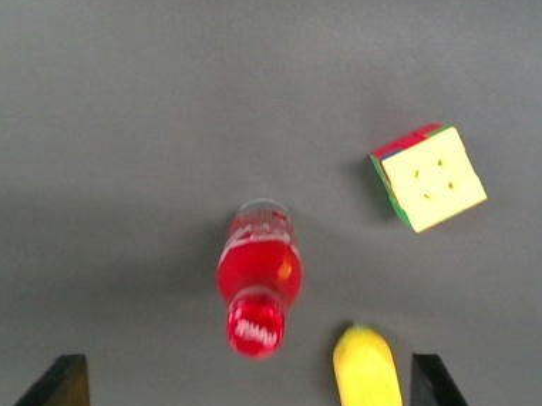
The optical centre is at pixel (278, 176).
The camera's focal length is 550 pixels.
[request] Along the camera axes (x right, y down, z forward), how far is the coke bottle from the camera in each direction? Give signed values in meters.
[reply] (-0.009, 0.050, 0.286)
